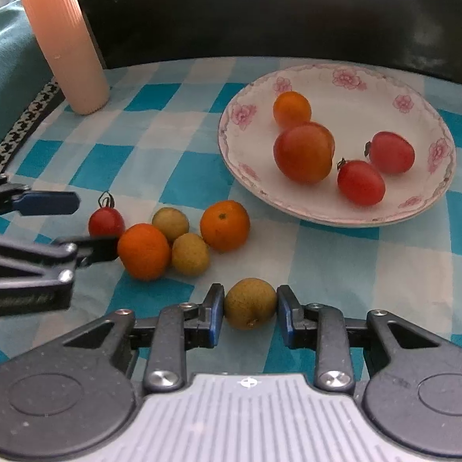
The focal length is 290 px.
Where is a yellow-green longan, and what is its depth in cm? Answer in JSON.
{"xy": [250, 303], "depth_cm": 13.1}
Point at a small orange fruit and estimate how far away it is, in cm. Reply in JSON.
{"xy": [291, 109], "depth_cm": 21.7}
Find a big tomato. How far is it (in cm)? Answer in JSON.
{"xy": [304, 152], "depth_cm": 18.2}
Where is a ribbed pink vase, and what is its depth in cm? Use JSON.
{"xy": [66, 41], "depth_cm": 22.4}
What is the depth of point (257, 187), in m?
0.180
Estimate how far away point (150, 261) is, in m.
0.169
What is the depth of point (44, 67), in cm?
28.5
